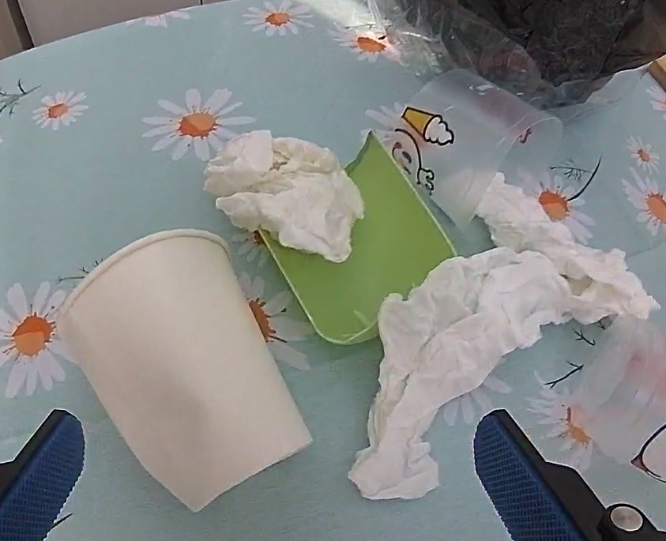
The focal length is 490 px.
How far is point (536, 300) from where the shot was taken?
0.700 ft

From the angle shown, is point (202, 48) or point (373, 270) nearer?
point (373, 270)

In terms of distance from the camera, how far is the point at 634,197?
298 millimetres

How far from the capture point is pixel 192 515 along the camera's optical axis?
17.7cm

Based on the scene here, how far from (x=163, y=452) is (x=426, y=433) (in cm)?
11.5

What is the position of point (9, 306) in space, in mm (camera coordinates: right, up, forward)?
(-165, -18, 209)

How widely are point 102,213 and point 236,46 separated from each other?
0.164 metres

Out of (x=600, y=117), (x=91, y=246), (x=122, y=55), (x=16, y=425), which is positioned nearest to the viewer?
(x=16, y=425)

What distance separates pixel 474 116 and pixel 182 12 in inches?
10.37

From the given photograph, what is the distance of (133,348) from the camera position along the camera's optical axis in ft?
0.506

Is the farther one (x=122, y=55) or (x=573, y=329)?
(x=122, y=55)

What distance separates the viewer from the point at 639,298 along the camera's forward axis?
21.9cm

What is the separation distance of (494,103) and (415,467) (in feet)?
0.554

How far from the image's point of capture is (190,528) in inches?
6.86

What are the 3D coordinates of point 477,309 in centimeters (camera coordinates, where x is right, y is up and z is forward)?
(5.9, -1.5, 19.3)

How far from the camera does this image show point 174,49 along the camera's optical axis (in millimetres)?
315

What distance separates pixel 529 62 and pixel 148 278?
237 mm

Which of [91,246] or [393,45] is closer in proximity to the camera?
[91,246]

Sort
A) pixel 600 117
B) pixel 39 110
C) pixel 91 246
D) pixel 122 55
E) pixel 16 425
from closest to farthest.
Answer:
pixel 16 425, pixel 91 246, pixel 39 110, pixel 122 55, pixel 600 117

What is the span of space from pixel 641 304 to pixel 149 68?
340 millimetres

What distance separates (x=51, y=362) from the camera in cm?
19.9

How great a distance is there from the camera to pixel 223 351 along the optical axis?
0.159 m

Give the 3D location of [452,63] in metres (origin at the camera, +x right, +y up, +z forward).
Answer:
(0.079, 0.131, 0.286)
